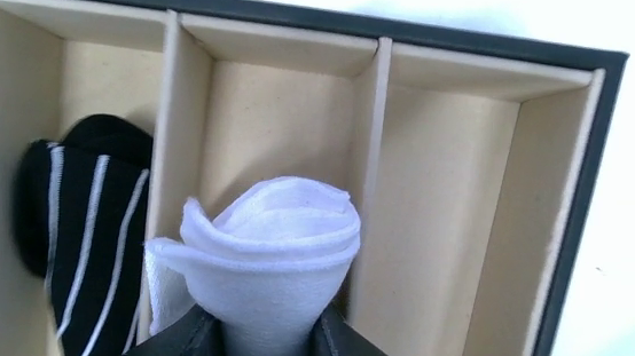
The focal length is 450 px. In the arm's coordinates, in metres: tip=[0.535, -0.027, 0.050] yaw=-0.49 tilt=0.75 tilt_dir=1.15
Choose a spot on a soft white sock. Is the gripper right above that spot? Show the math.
Soft white sock: pixel (264, 267)
Going straight down, the gripper lands at: (271, 299)
Gap right in the picture ≈ 0.003 m
Gap up in the picture ≈ 0.018 m
Picture right, in the arm's axes = (cos(yaw), sin(yaw)) = (cos(-0.49), sin(-0.49)) = (0.882, -0.471)
Picture up, in the arm's axes = (-sin(yaw), cos(yaw)) = (0.471, 0.882)
Move = gap right · picture right + gap up · picture up = 0.003 · (0.882, -0.471) + 0.018 · (0.471, 0.882) = (0.011, 0.014) m
New position = tip + move = (0.535, -0.027) + (0.011, 0.014) = (0.546, -0.013) m
Length of the move = √(0.011² + 0.014²) = 0.018 m
Lined up (within 0.02 m)? 0.018 < 0.02, so yes
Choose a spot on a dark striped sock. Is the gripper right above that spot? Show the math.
Dark striped sock: pixel (80, 189)
Going straight down, the gripper lands at: (271, 299)
Gap right in the picture ≈ -0.060 m
Gap up in the picture ≈ 0.036 m
Picture right, in the arm's axes = (cos(yaw), sin(yaw)) = (cos(-0.49), sin(-0.49)) = (0.882, -0.471)
Picture up, in the arm's axes = (-sin(yaw), cos(yaw)) = (0.471, 0.882)
Move = gap right · picture right + gap up · picture up = -0.060 · (0.882, -0.471) + 0.036 · (0.471, 0.882) = (-0.036, 0.060) m
New position = tip + move = (0.535, -0.027) + (-0.036, 0.060) = (0.499, 0.033) m
Length of the move = √((-0.036)² + 0.060²) = 0.070 m
Lined up (within 0.02 m)? 0.070 ≥ 0.02, so no
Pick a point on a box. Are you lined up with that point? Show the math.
Box: pixel (460, 137)
Going straight down, the gripper lands at: (271, 299)
Gap right in the picture ≈ 0.067 m
Gap up in the picture ≈ 0.057 m
Picture right, in the arm's axes = (cos(yaw), sin(yaw)) = (cos(-0.49), sin(-0.49)) = (0.882, -0.471)
Picture up, in the arm's axes = (-sin(yaw), cos(yaw)) = (0.471, 0.882)
Move = gap right · picture right + gap up · picture up = 0.067 · (0.882, -0.471) + 0.057 · (0.471, 0.882) = (0.086, 0.019) m
New position = tip + move = (0.535, -0.027) + (0.086, 0.019) = (0.621, -0.008) m
Length of the move = √(0.086² + 0.019²) = 0.088 m
Lined up (within 0.02 m)? 0.088 ≥ 0.02, so no
